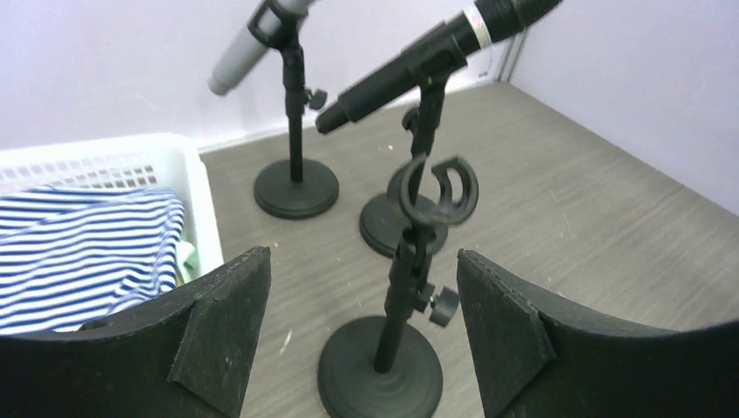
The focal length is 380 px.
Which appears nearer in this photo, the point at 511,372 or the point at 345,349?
the point at 511,372

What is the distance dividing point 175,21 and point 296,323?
392 millimetres

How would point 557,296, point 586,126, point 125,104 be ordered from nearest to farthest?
point 557,296
point 125,104
point 586,126

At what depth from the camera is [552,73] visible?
775 mm

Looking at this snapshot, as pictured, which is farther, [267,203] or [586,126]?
[586,126]

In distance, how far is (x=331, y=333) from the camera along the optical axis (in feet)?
1.21

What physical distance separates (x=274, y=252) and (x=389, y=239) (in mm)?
135

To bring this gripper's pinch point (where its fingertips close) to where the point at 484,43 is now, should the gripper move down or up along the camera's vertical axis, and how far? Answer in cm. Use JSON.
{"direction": "up", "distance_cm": 15.4}

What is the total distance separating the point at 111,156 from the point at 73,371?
1.343ft

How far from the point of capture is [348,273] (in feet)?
1.38

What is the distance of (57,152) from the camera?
366 mm

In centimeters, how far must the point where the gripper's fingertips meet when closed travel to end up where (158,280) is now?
22.1

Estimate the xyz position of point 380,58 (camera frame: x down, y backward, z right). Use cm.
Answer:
(-27.0, -66.4, 2.0)

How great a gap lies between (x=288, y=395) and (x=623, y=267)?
0.42 metres

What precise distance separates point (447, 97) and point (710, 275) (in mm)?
499

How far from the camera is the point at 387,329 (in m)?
0.28

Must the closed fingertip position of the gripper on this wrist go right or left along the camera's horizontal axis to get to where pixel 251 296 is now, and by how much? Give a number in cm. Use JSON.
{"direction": "left", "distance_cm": 3.7}

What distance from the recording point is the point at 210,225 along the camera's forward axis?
31.6 centimetres

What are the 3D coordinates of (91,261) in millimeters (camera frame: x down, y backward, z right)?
(44, -325, -242)

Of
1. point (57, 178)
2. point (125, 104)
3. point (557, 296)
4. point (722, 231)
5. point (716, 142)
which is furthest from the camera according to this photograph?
point (716, 142)

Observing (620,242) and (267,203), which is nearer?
(267,203)

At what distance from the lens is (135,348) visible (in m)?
0.06

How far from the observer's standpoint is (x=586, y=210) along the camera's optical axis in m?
0.54

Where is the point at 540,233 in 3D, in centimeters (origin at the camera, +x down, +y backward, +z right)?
(3.0, -49.9, 22.8)

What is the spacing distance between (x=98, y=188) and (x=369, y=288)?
303 millimetres

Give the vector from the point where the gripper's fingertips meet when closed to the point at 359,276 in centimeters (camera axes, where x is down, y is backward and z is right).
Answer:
(5.5, -27.1, -0.8)

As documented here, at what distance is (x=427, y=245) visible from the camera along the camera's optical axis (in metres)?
0.21
